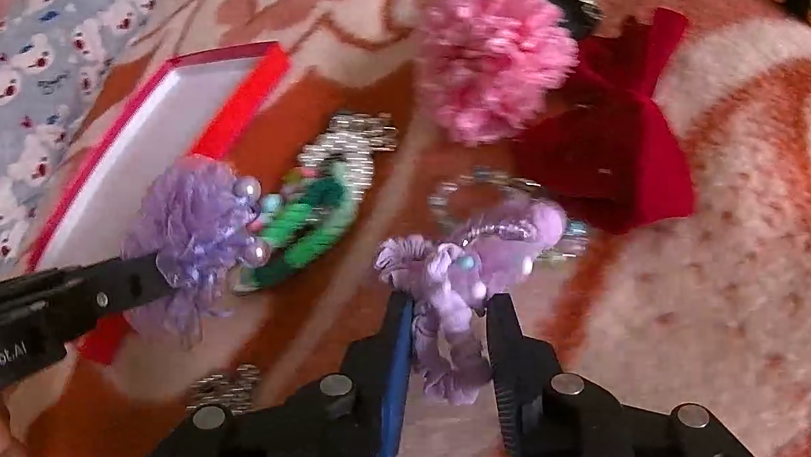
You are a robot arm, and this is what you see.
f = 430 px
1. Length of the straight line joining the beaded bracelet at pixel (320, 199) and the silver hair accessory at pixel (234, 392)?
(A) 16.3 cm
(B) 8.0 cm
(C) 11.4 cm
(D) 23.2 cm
(C)
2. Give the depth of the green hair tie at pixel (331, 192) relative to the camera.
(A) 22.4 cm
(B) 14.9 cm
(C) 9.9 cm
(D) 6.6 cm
(A)
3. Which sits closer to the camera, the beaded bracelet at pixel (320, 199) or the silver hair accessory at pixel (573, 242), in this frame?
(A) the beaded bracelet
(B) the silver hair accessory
(B)
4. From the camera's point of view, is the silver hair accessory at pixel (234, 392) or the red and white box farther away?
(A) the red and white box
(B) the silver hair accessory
(A)
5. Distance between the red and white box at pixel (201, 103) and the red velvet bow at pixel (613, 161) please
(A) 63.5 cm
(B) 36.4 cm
(B)
